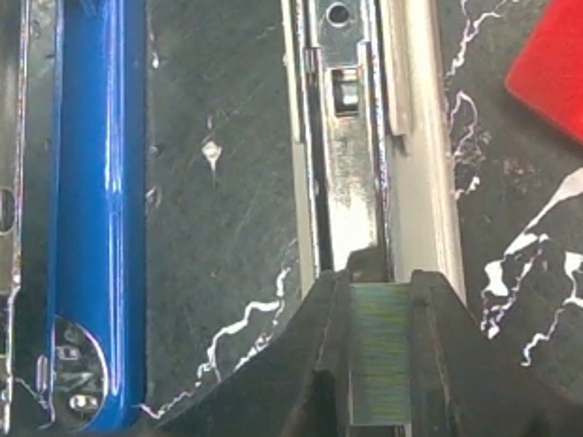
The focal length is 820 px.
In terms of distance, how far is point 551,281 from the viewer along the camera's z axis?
174mm

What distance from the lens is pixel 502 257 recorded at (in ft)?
0.580

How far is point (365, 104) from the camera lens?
15.3 cm

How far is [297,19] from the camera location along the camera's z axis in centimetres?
15.5

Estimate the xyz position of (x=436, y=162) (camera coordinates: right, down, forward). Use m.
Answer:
(0.030, -0.011, 0.163)

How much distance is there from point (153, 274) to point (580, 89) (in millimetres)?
111

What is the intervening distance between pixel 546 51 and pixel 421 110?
1.31 inches

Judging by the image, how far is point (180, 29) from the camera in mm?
191

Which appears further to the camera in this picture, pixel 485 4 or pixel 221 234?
pixel 221 234

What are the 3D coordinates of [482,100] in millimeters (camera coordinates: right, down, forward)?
(42, -26, 174)

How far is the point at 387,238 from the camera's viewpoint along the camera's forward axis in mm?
154

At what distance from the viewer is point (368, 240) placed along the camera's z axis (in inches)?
6.08

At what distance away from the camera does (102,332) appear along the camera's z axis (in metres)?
0.195

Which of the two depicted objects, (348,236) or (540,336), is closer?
(348,236)

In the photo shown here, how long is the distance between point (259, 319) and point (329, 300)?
0.069 m

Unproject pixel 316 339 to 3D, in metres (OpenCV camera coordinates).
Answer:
(0.004, 0.016, 0.112)

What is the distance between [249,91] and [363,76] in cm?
4.2

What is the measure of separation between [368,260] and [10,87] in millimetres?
81

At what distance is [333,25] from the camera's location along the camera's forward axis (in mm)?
154

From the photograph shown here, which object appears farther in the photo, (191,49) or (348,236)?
(191,49)
